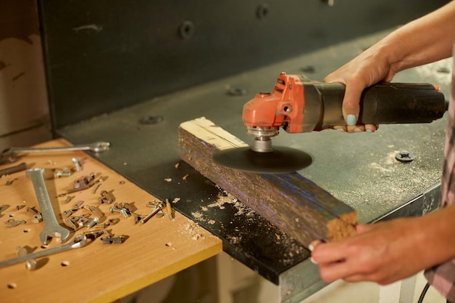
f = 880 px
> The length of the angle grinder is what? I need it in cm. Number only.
29.1
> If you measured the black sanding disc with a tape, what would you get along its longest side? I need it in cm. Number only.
12.5
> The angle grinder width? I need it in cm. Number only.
10.7
